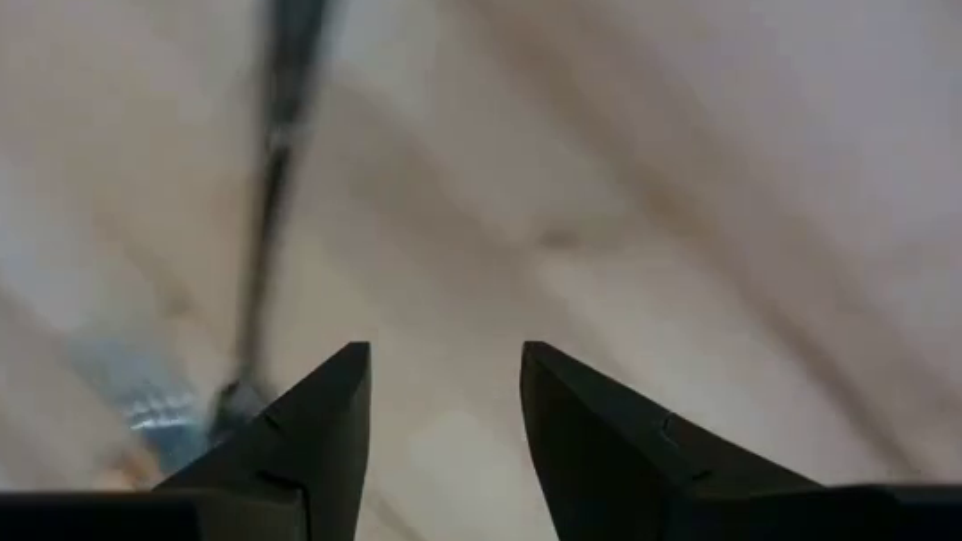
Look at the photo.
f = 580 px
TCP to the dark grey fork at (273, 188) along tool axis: 7cm.
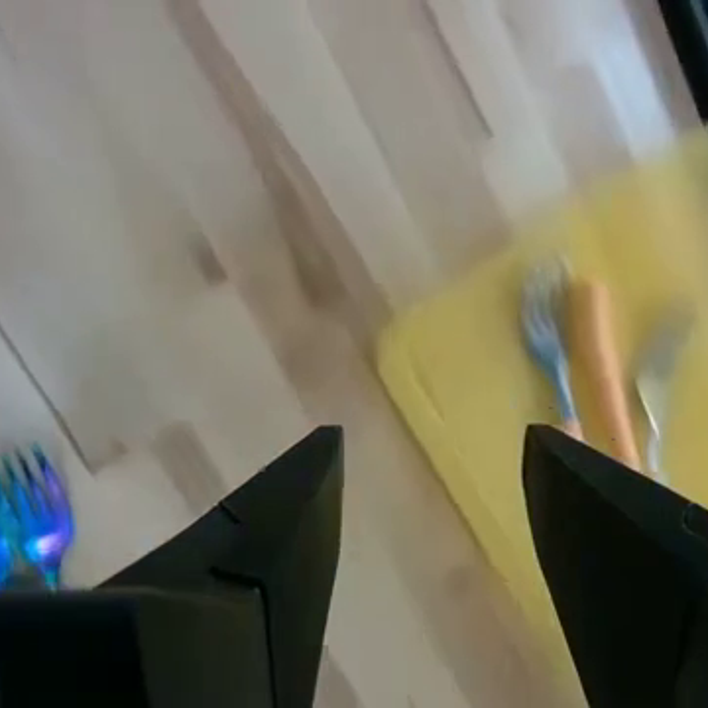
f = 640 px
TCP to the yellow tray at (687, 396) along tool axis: 24cm.
